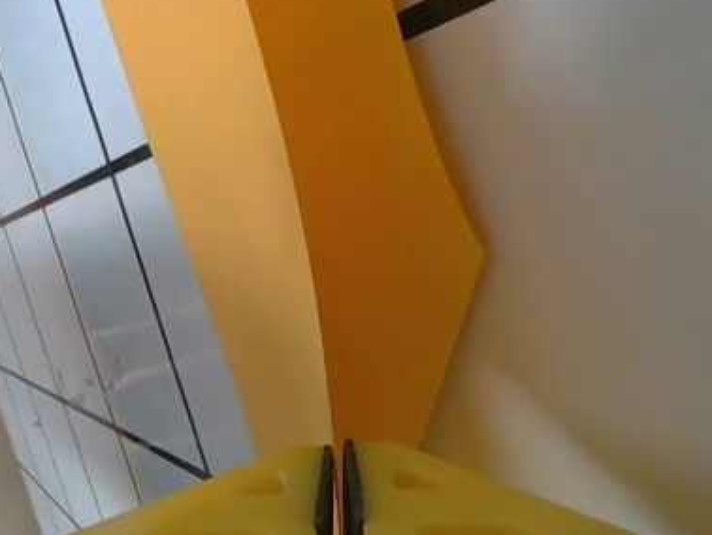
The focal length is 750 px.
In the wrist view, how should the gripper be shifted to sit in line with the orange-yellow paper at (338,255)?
0.000 m left, 0.019 m up
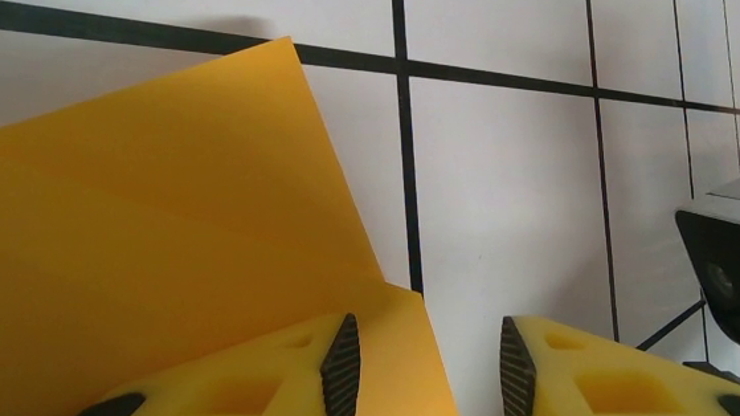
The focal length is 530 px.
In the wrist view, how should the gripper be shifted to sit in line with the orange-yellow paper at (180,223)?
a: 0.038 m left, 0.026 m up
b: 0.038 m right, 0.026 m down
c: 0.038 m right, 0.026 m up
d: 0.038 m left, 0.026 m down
a
